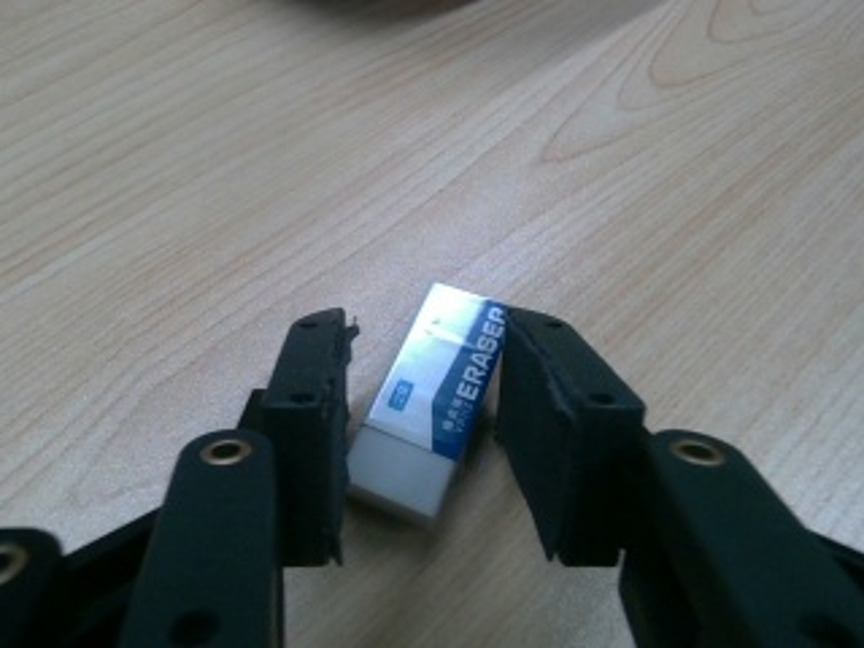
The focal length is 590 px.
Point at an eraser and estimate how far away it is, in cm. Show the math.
Position in the image: (409, 449)
Endpoints: (384, 506), (474, 295)
Apparent span = √((474 - 384)² + (506 - 295)²) = 229 px
Actual span ≈ 3.9 cm
Depth = focal length · actual span / apparent span = 590 · 3.9 / 229 = 10.0 cm
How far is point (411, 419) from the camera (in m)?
0.095
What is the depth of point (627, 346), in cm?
12.0
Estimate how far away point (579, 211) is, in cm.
13.9
